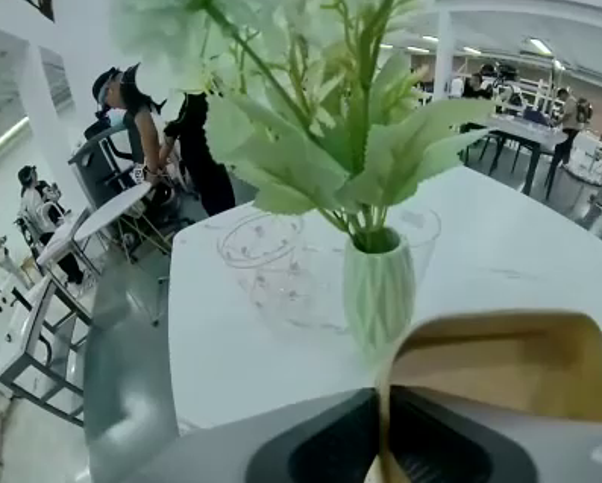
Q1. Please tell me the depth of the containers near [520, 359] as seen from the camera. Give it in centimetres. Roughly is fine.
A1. 9 cm.

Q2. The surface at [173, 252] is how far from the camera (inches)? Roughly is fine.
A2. 16 in.

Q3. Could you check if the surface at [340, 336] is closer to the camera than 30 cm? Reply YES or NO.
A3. YES.

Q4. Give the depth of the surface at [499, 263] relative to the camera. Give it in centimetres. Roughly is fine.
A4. 23 cm.

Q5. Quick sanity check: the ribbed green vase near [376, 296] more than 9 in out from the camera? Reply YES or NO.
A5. NO.

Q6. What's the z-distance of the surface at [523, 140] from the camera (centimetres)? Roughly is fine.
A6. 91 cm.

